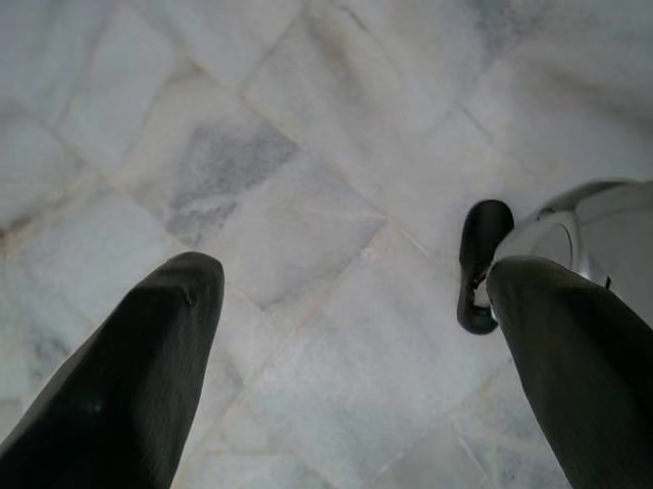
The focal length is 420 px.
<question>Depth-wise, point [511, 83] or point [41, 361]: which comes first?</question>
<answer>point [511, 83]</answer>
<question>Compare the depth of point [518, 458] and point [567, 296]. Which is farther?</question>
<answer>point [518, 458]</answer>
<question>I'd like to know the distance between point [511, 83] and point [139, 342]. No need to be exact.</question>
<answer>approx. 25 inches</answer>
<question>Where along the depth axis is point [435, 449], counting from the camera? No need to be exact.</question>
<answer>approx. 25 inches</answer>
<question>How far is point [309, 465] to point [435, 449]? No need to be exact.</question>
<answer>approx. 8 inches</answer>
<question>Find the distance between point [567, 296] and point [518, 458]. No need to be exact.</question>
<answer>approx. 26 inches</answer>
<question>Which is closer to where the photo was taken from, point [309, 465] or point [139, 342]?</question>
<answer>point [139, 342]</answer>
